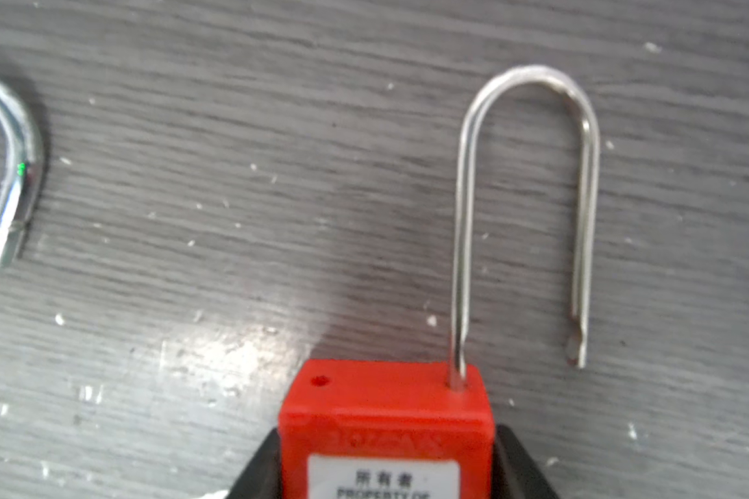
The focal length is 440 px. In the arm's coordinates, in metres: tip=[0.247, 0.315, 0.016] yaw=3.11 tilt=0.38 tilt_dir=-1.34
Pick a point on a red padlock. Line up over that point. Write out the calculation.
Red padlock: at (382, 414)
Going straight down, the gripper lands at: (387, 450)
Offset right in the image ≈ 0.001 m
Offset up in the image ≈ 0.018 m
Image right, in the arm's axes = (cos(yaw), sin(yaw)) = (cos(3.11), sin(3.11)) = (-1.000, 0.032)
Image up, in the arm's axes = (-sin(yaw), cos(yaw)) = (-0.032, -1.000)
Move = offset right × image right + offset up × image up = 0.001 × (-1.000, 0.032) + 0.018 × (-0.032, -1.000) = (-0.002, -0.018) m
Target = tip + move = (0.247, 0.315) + (-0.002, -0.018) = (0.245, 0.297) m
Distance to move = √((-0.002)² + (-0.018)²) = 0.018 m
Lined up before the move (within 0.02 m)? 0.018 < 0.02, so yes
